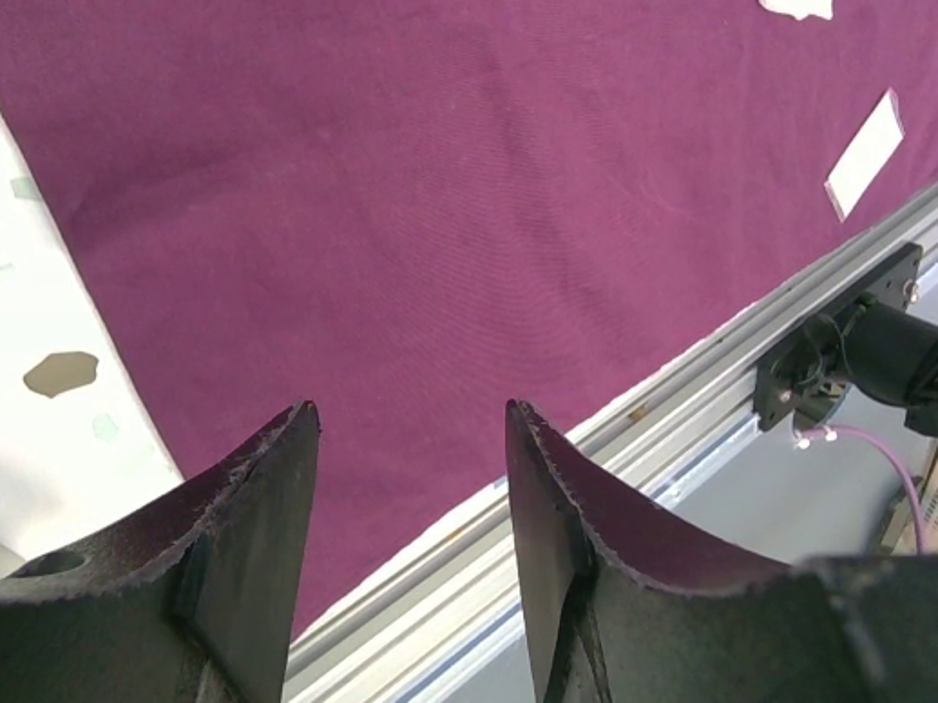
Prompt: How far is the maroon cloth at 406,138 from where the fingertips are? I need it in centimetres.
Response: 11.4

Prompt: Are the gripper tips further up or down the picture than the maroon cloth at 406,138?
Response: down

